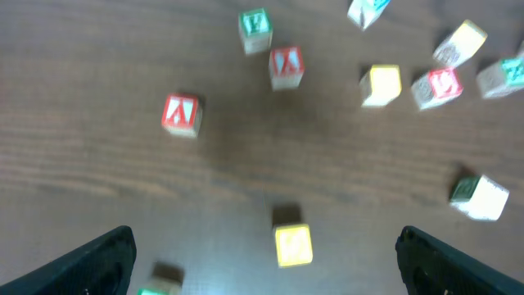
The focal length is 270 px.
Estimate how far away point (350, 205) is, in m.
0.274
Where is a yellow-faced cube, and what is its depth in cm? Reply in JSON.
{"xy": [291, 234], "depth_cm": 23.8}
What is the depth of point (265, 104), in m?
0.294
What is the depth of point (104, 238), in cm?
8.1
